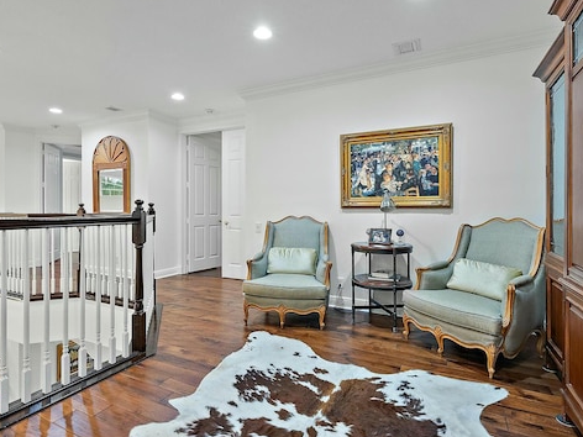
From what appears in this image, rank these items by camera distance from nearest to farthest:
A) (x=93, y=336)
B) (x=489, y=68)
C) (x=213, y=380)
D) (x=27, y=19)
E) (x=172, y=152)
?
1. (x=213, y=380)
2. (x=27, y=19)
3. (x=489, y=68)
4. (x=93, y=336)
5. (x=172, y=152)

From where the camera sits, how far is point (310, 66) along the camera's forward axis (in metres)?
3.78

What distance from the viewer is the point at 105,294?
163 inches

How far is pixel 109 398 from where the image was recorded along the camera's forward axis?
79.0 inches

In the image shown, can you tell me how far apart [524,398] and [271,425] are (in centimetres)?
149

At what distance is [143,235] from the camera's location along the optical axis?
2.57 m

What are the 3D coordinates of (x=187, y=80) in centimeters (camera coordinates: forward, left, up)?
(421, 123, 162)

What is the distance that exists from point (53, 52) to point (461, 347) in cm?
452

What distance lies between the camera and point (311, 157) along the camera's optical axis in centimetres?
420

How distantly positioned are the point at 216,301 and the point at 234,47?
274cm

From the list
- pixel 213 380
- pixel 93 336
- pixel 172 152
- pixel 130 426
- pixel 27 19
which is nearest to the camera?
pixel 130 426

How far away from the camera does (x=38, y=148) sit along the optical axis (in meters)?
6.71

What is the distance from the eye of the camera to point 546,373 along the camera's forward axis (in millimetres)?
2448

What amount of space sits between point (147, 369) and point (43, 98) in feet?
14.1

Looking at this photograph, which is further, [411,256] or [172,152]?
[172,152]

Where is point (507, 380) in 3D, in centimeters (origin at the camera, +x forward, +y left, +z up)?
(233, -138, -104)

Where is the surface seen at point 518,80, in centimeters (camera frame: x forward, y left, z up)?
(328, -203, 123)

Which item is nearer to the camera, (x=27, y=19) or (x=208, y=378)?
(x=208, y=378)

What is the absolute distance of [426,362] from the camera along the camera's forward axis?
257cm

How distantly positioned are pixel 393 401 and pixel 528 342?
174 cm

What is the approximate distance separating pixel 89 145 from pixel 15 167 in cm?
155

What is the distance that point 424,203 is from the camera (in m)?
3.62
